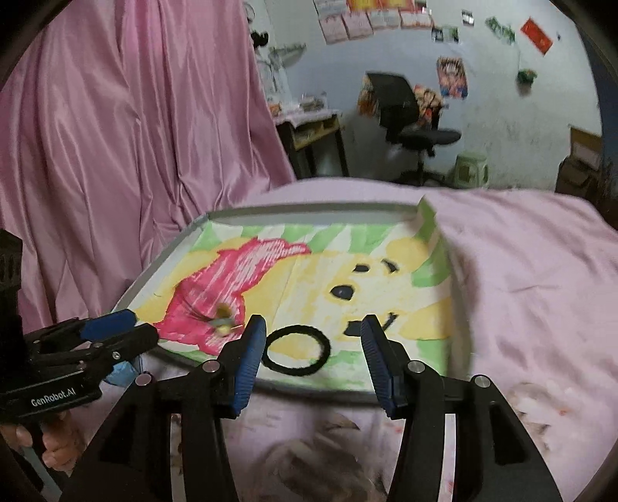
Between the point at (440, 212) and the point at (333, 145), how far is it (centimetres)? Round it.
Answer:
Straight line: 179 cm.
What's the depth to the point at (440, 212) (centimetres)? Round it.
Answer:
The point at (440, 212) sits about 34 cm away.
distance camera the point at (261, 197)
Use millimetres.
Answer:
Estimated at 576 mm.
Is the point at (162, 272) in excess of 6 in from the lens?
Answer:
yes
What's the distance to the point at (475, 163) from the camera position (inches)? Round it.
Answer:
Around 54 in.
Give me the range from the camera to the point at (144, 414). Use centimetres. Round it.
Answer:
Depth: 5 cm.
